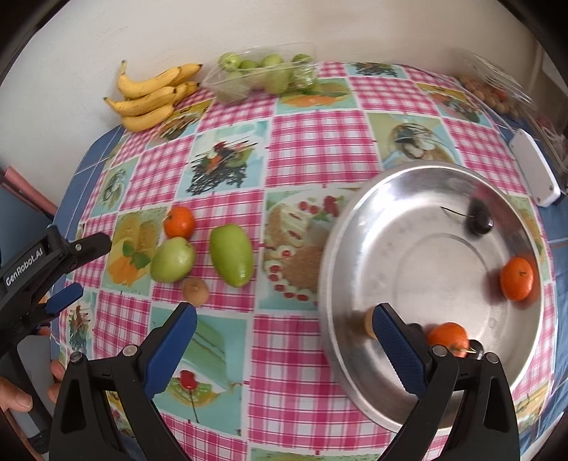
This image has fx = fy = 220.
- Please tell me the depth of the spot at 161,106 as seen from the camera. [cm] No need to be exact. Spell it out.
- thirty-three centimetres
- The spot at 235,121 is how far from the camera (cm)? No need to be exact. Spell it out.
- twenty-eight centimetres
- farther from camera: the spot at 309,301 than the spot at 133,239?
- no
